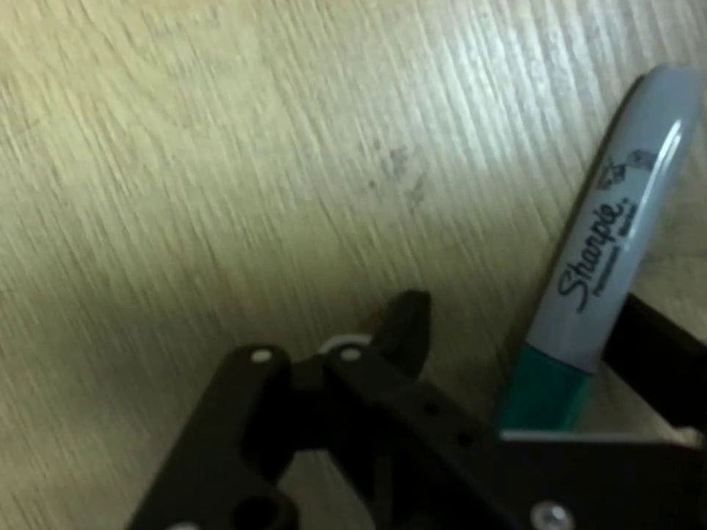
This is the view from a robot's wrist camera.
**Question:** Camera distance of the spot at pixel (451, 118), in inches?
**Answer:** About 6.1 in from the camera.

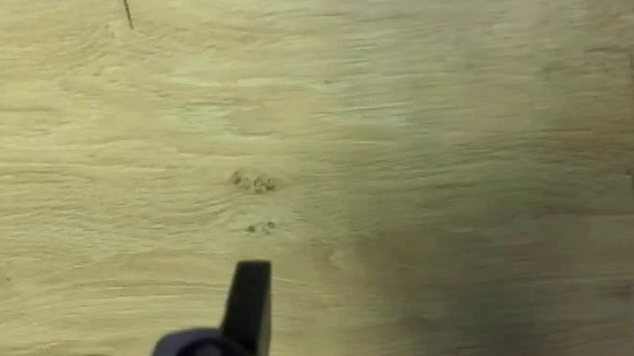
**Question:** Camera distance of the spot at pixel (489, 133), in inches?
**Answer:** About 13.4 in from the camera.

